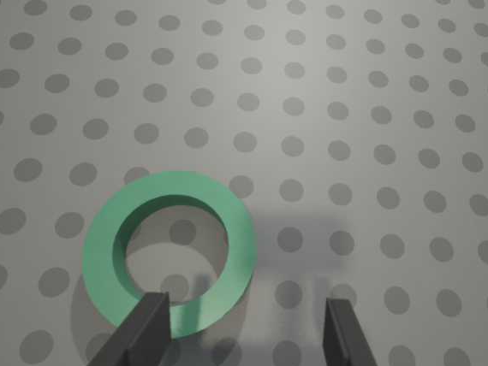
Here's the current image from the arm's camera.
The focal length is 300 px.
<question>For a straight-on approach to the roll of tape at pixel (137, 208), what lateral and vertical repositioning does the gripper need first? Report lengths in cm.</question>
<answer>left: 8.4 cm and up: 2.8 cm</answer>
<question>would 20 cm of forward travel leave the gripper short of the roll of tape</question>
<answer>no</answer>
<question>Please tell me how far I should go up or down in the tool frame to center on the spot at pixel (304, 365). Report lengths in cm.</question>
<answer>down: 7.8 cm</answer>
